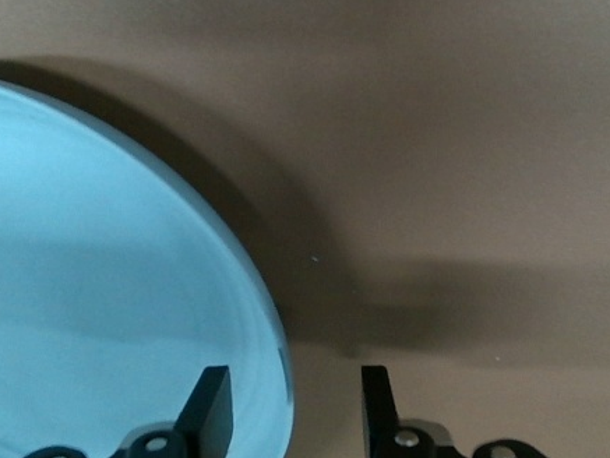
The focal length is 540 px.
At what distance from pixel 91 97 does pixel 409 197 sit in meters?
0.099

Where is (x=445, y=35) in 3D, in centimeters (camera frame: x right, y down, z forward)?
(3.5, -4.9, 13.1)

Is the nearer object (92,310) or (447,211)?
(447,211)

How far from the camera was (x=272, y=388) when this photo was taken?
0.614 feet

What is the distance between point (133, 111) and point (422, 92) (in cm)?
8.5

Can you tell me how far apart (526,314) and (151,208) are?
12.1cm

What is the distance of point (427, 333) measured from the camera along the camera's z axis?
18.0 cm

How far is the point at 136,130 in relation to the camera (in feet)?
0.541

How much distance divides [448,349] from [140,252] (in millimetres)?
107

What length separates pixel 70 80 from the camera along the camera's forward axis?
0.161 meters

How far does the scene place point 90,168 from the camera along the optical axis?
164 mm

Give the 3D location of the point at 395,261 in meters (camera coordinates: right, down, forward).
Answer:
(0.028, 0.010, 0.169)

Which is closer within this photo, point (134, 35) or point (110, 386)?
point (134, 35)

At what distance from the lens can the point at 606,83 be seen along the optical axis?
0.128 meters

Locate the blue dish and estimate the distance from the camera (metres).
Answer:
[50,291], 0.199 metres

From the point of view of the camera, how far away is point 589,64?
0.417 feet

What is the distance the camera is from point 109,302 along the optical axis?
19.5 centimetres
